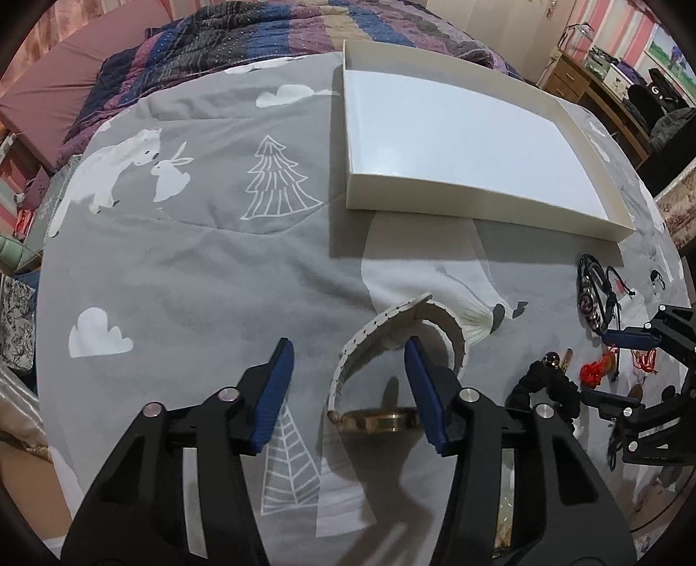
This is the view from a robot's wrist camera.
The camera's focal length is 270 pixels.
The estimated depth of the spot at pixel (260,481) from the camera is eleven centimetres.
The range from the camera to the spot at pixel (216,251) is fifteen centimetres.
Comparing the spot at pixel (232,493) with the spot at pixel (546,141), the nearer to the camera is the spot at pixel (232,493).
Looking through the camera, the spot at pixel (443,233) is about seventeen centimetres away.
The image puts the spot at pixel (437,95) at a depth of twenty-four centimetres.
